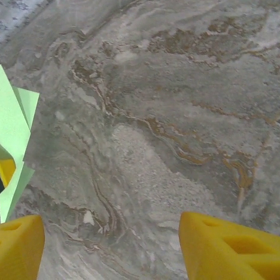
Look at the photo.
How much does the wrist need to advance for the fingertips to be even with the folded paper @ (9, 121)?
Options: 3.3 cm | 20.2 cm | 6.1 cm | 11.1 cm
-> 20.2 cm
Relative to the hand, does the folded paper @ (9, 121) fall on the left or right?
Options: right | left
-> left
